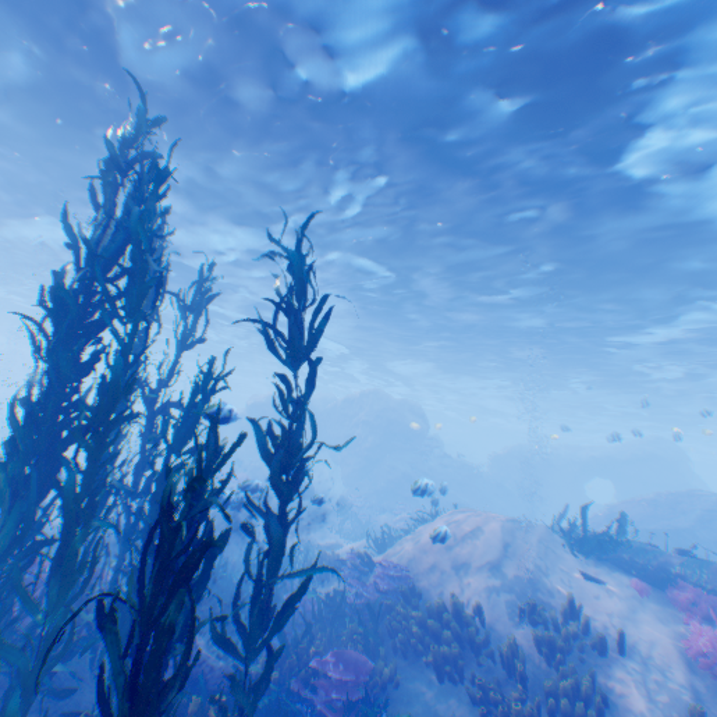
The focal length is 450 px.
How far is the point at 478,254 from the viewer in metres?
17.0

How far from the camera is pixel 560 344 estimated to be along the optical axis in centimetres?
2586

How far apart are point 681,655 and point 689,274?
12.8m

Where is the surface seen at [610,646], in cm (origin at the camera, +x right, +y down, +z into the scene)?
(497, 568, 916)

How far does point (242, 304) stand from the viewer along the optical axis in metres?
27.3

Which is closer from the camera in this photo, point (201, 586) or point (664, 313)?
point (201, 586)

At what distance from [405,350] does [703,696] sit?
24991mm

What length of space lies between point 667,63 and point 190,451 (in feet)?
36.9

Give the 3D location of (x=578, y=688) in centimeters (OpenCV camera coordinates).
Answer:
(384, 576, 813)

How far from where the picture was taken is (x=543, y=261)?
55.2 ft

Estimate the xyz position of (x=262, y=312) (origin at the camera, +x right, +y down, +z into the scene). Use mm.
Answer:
(-6212, -3009, 28434)

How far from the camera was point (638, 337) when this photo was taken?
23002 mm

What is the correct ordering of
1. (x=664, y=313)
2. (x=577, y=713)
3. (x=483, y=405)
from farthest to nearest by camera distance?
(x=483, y=405)
(x=664, y=313)
(x=577, y=713)

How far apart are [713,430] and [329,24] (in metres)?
50.9

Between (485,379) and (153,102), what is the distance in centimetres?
3140

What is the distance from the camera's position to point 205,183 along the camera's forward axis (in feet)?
49.0

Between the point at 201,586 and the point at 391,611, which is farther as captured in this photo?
the point at 391,611

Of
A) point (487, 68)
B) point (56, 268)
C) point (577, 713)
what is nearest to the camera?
point (577, 713)

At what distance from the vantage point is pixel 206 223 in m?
17.8

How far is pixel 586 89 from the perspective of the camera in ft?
31.0

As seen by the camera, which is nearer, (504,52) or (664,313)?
(504,52)

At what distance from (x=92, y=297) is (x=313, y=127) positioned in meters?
8.23

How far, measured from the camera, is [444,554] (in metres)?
11.8
